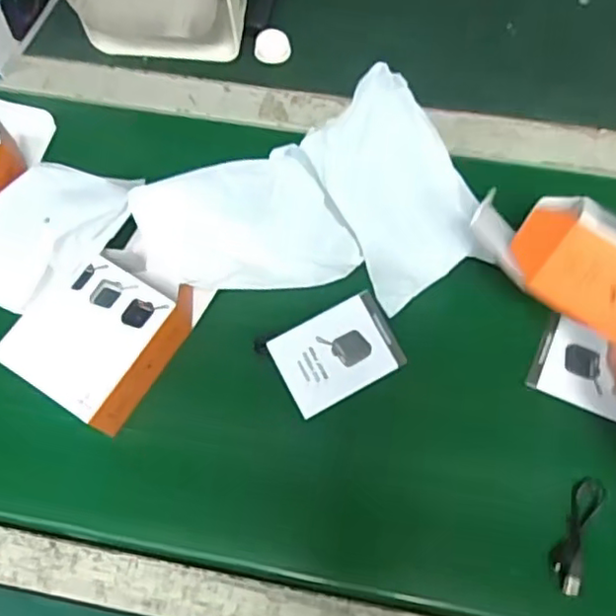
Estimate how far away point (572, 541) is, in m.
0.47
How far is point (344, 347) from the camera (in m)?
0.53
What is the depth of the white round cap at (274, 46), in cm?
64.8
